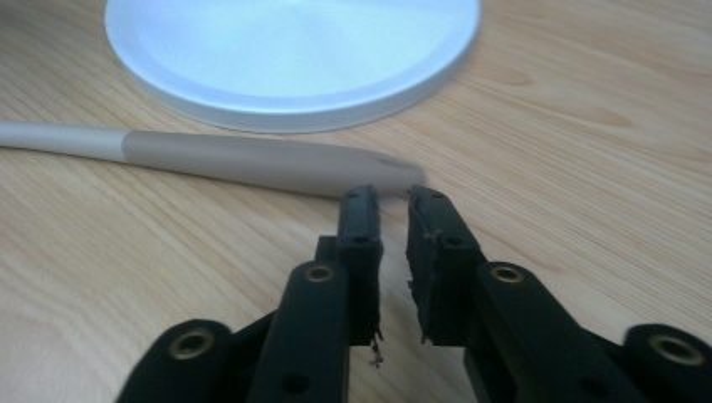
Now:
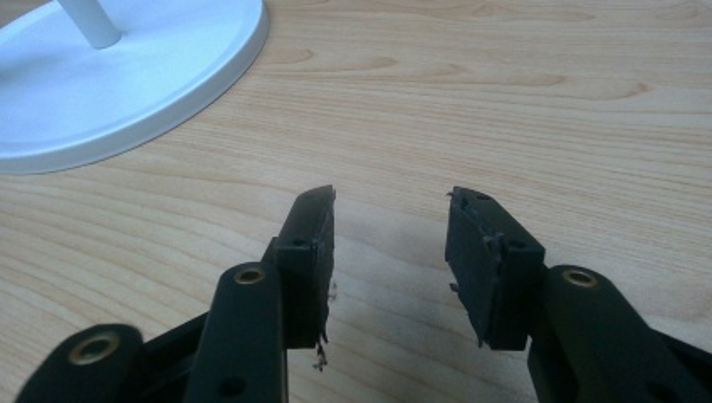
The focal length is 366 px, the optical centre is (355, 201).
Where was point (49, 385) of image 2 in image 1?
on the gripper
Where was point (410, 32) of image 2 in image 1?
[645, 91]
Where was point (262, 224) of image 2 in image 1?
hidden
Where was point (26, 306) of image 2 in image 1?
[214, 291]
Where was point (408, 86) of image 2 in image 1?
[649, 161]
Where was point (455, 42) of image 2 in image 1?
[704, 122]
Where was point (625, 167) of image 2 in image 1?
out of view
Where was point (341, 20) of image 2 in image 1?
[561, 49]
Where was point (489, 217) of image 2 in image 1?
on the gripper
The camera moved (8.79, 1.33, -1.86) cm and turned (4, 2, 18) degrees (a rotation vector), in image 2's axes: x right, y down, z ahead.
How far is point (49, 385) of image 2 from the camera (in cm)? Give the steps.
Same point in image 1: it moves with the camera, so can't triangulate
Depth ≈ 4.8 cm
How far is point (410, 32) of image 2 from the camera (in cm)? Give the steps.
Same point in image 1: (645, 91)
Lens distortion: small
With the camera's turn undone = (645, 91) rotated by (-4, -2, -18) degrees = (577, 43)
Parallax in x = 577 - 410 = 167 px
Pixels from centre = 577 - 355 = 222 px
Depth = (focal length · move right - pixels from centre · move ahead) / parallax = (366 · 8.79 - 222 · (-1.86)) / 167 = (3217.14 - (-412.92)) / 167 = 3630.06 / 167 = 21.7 cm
